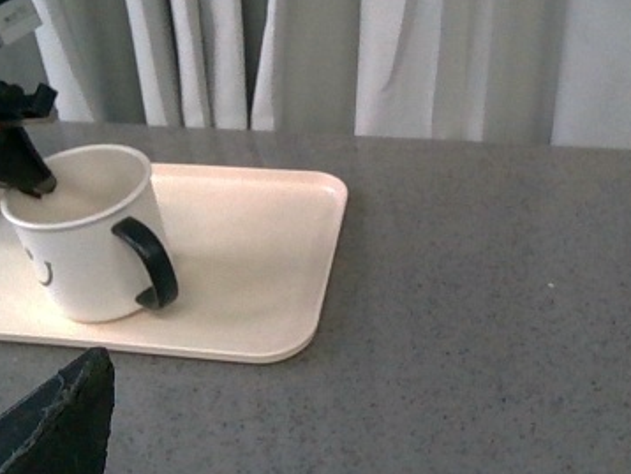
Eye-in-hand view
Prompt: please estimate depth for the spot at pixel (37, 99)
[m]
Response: 0.416 m

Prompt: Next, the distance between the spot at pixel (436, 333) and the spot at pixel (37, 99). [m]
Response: 0.284 m

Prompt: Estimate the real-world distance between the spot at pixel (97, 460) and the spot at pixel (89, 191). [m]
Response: 0.425 m

